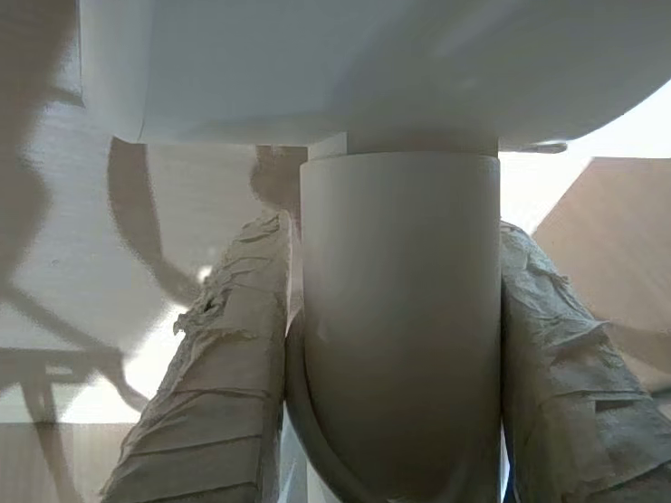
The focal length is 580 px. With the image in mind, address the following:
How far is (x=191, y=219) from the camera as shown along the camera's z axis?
0.630ft

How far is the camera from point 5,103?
0.15 metres

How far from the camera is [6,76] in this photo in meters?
0.14

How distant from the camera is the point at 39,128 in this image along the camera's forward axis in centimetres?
15.5

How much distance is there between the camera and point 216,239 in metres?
0.20

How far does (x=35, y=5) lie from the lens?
13.4 centimetres

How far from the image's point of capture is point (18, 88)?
5.76 inches

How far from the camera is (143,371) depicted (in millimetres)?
241
